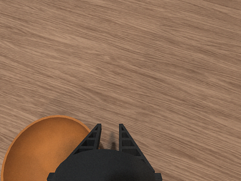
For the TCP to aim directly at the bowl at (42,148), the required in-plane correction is 4.2 in to the left and 2.5 in down.
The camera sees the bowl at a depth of 8.6 in.
